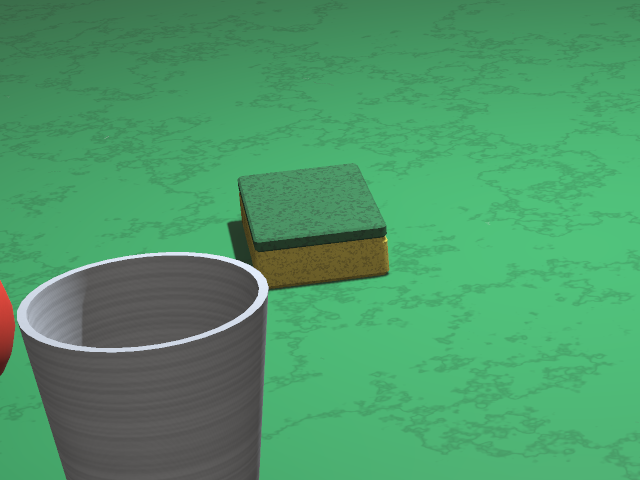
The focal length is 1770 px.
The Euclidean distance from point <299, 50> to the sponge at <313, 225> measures 15.6in.
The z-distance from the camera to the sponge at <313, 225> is 31.0in.
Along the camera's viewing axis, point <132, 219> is 34.8in out.
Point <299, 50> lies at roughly 45.9in from the camera.
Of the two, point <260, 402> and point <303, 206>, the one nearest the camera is point <260, 402>.
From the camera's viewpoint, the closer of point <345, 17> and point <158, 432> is point <158, 432>.
